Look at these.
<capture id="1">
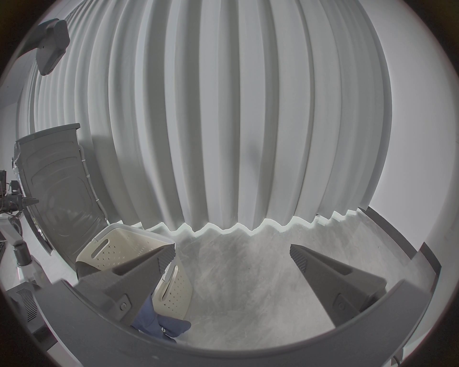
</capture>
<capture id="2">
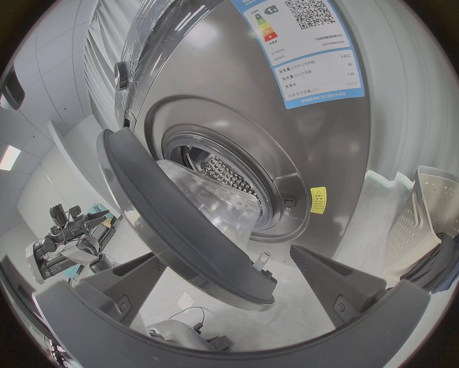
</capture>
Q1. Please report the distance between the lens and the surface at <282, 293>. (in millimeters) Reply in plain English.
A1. The surface at <282, 293> has a depth from the camera of 383 millimetres.

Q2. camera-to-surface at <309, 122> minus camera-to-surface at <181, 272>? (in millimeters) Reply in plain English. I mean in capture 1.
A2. The depth gap between the surface at <181, 272> and the farther surface at <309, 122> is 170 millimetres.

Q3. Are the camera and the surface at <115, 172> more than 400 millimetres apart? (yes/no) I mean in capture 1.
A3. yes

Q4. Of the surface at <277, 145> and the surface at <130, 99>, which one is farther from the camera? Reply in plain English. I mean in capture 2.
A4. Between the surface at <130, 99> and the surface at <277, 145>, the object deeper in the scene is the surface at <130, 99>.

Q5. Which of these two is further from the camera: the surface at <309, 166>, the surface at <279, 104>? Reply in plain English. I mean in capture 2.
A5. Between the surface at <309, 166> and the surface at <279, 104>, the object deeper in the scene is the surface at <309, 166>.

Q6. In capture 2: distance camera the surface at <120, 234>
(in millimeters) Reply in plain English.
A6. The surface at <120, 234> sits 1533 millimetres from the camera.

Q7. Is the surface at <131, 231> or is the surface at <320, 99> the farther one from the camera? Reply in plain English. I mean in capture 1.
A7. Between the surface at <131, 231> and the surface at <320, 99>, the object deeper in the scene is the surface at <320, 99>.

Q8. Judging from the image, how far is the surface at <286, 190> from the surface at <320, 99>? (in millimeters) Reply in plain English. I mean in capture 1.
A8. Measured point to point, the surface at <286, 190> and the surface at <320, 99> are 583 millimetres apart.

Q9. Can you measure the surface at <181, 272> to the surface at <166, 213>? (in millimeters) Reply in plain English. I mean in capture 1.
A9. The 3D distance between the surface at <181, 272> and the surface at <166, 213> comes to 454 millimetres.

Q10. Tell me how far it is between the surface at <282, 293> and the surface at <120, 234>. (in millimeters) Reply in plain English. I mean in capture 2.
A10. From the surface at <282, 293> to the surface at <120, 234> it is 2335 millimetres.

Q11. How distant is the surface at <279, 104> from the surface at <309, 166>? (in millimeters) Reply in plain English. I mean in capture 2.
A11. distance from the surface at <309, 166> to the surface at <279, 104> is roughly 70 millimetres

